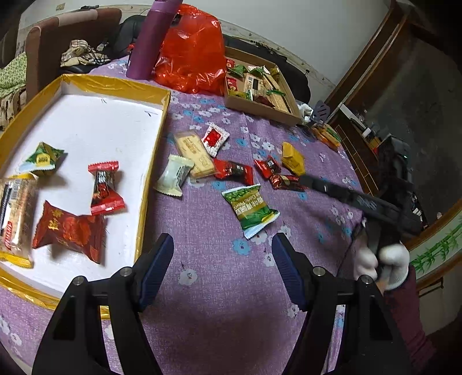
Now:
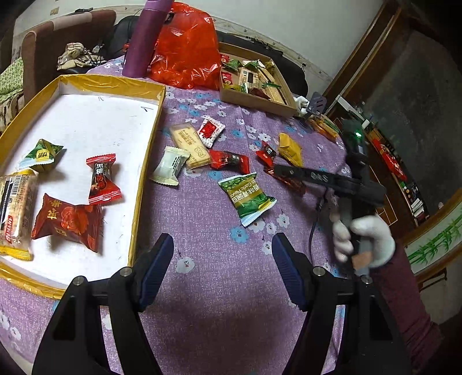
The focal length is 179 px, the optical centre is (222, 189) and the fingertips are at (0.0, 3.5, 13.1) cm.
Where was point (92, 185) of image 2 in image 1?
[94, 194]
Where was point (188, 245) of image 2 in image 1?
[191, 257]
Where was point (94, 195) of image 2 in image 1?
[96, 204]
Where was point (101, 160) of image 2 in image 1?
[104, 168]
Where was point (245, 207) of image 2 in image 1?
[249, 220]
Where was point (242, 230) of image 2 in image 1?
[245, 242]
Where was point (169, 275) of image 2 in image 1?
[172, 285]
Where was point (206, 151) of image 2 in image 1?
[210, 160]
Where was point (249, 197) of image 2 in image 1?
[252, 209]
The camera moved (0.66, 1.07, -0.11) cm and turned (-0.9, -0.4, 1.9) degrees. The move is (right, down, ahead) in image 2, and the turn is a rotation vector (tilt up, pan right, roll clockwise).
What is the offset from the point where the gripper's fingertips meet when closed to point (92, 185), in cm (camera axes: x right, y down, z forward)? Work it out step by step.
Match in image 1: (94, 194)
Lens distortion: too large to triangulate
Depth: about 14.7 cm
Right of the camera: about -13.3 cm
Down from the camera: about -0.3 cm
From the fingertips = (right, down, depth) - fingertips = (-13.3, -0.3, 14.7) - (0.0, 3.5, 13.1) = (-13.3, -3.8, 1.6) cm
Between the fingers? no
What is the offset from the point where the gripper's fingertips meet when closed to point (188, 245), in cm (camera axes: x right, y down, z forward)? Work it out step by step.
Match in image 1: (191, 257)
Lens distortion: too large to triangulate
Depth: about 17.3 cm
Right of the camera: about -3.4 cm
Down from the camera: about 5.7 cm
From the fingertips = (right, down, depth) - fingertips = (-3.4, 5.7, 17.3) - (0.0, 3.5, 13.1) = (-3.4, 2.2, 4.2) cm
Between the fingers? no
